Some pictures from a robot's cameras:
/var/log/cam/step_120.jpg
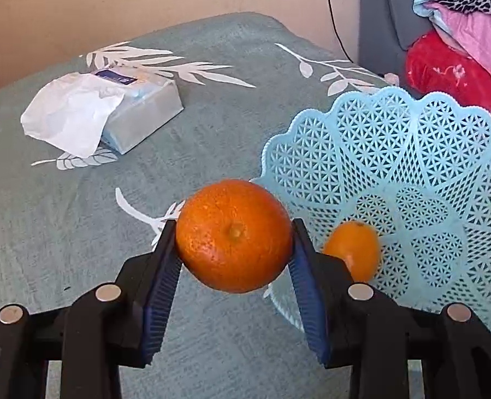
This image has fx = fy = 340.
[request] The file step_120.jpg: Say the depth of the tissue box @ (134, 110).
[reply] About 308 mm
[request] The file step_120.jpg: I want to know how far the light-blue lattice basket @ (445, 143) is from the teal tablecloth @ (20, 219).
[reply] About 388 mm
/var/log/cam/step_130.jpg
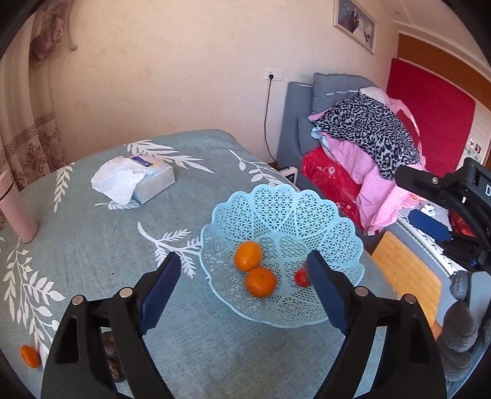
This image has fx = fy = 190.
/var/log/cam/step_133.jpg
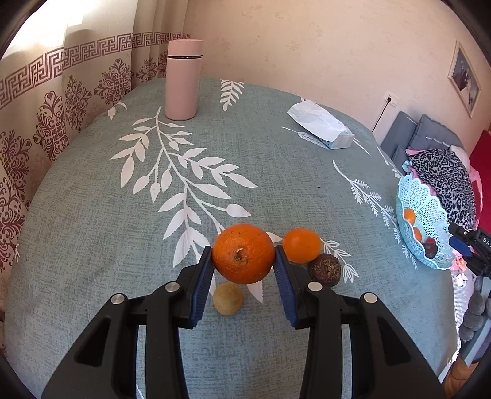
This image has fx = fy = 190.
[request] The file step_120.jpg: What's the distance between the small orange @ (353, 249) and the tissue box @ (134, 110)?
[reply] About 238 mm
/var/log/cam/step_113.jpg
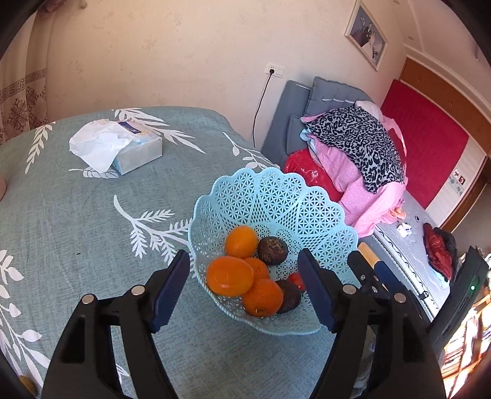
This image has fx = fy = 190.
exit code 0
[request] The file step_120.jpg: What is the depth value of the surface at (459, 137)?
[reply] About 232 mm
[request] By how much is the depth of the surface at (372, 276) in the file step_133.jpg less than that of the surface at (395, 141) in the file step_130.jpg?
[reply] 675 mm
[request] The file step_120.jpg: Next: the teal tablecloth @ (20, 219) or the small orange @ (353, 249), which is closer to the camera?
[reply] The small orange
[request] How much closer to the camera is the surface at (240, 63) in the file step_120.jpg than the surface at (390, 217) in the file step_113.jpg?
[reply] 687 mm
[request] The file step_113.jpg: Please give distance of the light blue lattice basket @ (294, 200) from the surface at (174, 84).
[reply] About 1065 mm
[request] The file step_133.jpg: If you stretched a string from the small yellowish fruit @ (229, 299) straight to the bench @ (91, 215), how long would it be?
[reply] About 171 mm
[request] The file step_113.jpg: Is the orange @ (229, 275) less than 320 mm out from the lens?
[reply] Yes
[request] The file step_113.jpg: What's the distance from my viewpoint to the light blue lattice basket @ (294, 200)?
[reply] About 282 mm
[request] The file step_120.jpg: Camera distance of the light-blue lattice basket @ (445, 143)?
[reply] About 240 mm
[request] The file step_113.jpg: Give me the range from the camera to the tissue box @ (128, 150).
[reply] About 245 mm
